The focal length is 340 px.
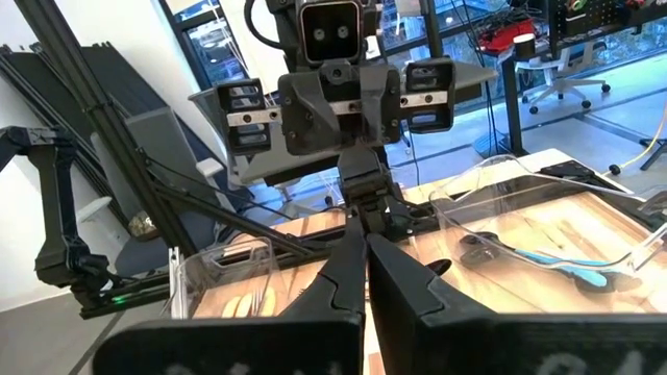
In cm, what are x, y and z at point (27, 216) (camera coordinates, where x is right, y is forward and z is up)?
(-236.3, 252.5, -21.8)

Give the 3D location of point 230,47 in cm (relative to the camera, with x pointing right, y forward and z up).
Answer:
(-110.1, 338.1, 140.9)

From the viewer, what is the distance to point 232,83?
0.836 ft

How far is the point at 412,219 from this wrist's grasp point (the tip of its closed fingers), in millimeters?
529

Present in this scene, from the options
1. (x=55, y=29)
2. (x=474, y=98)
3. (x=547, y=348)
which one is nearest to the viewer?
(x=547, y=348)

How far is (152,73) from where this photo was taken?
3137 mm

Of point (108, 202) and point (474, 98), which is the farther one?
point (108, 202)

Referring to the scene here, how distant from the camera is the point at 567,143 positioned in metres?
2.48

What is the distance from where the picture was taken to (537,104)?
3.22 metres

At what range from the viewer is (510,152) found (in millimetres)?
2559

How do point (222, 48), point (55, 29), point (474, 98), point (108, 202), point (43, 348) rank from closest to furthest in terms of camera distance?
1. point (55, 29)
2. point (474, 98)
3. point (108, 202)
4. point (43, 348)
5. point (222, 48)

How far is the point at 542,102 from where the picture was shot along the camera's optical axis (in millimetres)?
3255

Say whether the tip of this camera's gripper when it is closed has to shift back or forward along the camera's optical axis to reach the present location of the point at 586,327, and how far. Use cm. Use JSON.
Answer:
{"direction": "back", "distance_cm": 7.4}

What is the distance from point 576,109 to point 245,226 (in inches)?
128.17

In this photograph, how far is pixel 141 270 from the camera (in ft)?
5.09

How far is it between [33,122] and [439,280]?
317.0cm

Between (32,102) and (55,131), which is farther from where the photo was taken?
(32,102)

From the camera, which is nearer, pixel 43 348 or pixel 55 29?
pixel 55 29

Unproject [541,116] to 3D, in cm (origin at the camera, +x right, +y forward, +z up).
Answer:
(179.5, 299.5, 63.6)

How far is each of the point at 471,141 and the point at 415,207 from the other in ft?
8.31

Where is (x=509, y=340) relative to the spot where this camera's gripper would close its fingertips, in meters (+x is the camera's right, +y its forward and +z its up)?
(0.008, -0.073, 0.002)

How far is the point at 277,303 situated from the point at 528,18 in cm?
241.5

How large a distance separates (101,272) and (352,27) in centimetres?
72.4

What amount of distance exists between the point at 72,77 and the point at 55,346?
252.6 cm

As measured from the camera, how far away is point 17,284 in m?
2.71

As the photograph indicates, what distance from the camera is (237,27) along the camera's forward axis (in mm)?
2875

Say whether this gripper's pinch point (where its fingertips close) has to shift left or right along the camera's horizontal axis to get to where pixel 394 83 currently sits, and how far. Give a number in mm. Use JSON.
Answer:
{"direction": "right", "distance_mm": 29}
